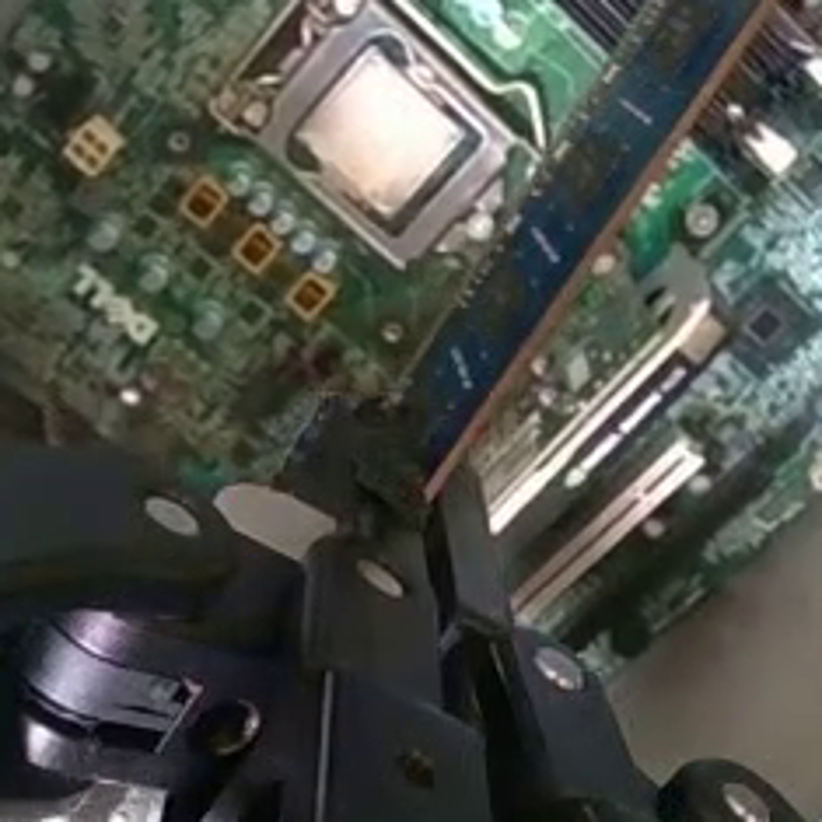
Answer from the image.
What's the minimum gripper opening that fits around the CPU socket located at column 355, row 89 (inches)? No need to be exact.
About 2 in
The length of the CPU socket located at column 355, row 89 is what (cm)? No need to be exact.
About 7 cm
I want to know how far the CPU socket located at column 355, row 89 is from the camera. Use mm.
About 347 mm
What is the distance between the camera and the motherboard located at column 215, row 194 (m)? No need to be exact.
About 0.36 m
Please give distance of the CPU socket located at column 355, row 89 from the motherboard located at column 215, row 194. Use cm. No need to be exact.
About 4 cm
